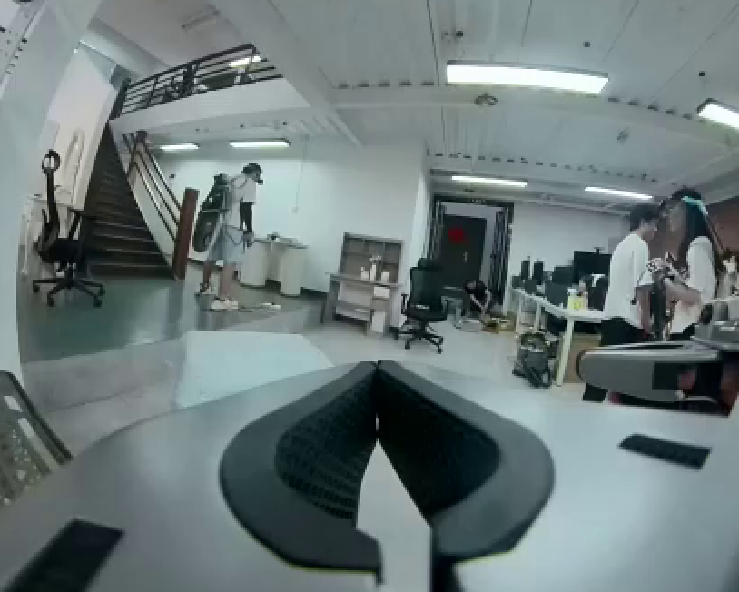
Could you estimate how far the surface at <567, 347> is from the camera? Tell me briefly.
Depth: 8.3 feet.
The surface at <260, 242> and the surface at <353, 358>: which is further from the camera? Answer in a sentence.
The surface at <260, 242>, it's more distant.
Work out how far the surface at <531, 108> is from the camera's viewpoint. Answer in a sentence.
Its depth is about 6.8 feet.
